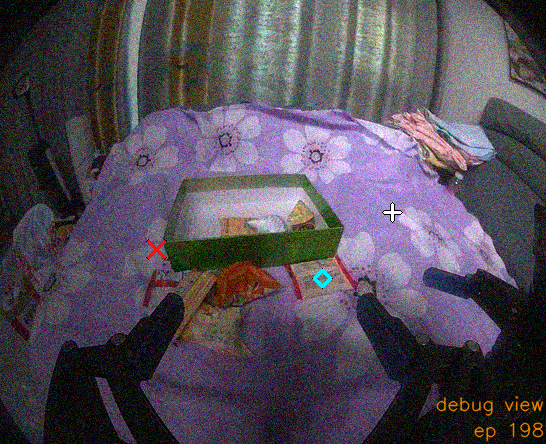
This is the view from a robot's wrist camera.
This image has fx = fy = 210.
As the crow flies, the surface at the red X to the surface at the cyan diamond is 0.284 metres.
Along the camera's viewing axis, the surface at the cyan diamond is 0.297 metres out.
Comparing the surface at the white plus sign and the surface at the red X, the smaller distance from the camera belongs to the surface at the red X.
